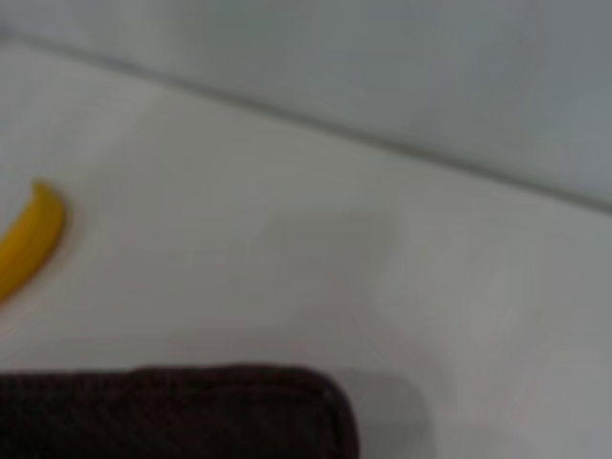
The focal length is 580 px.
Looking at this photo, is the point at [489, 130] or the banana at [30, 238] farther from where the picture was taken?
The banana at [30, 238] is further.
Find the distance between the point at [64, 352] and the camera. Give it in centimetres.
43.6 cm or so.
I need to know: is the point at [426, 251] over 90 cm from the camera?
No.
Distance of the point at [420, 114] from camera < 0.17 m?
No.
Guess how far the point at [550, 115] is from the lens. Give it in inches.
The depth is 13.9 in.
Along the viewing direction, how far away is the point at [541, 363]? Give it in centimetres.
38.2 cm.
